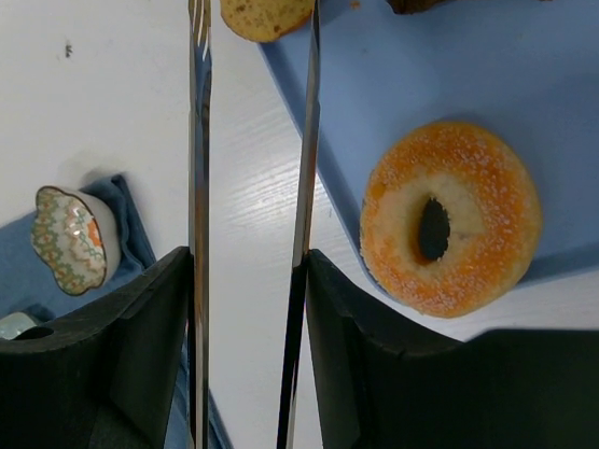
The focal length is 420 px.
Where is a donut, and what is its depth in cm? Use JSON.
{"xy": [451, 172], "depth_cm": 19.6}
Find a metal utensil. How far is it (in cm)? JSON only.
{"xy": [310, 138], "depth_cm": 25.8}
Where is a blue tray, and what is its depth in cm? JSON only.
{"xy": [506, 62], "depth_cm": 20.5}
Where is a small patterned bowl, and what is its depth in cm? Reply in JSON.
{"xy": [75, 240], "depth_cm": 39.1}
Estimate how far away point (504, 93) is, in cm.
20.7
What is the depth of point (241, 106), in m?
0.29
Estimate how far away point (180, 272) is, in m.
0.13
